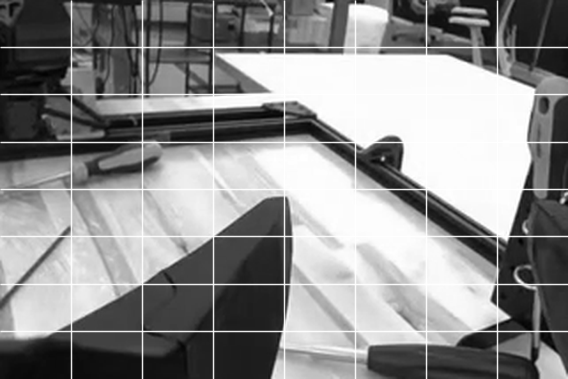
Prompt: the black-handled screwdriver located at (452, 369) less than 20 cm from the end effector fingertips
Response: no

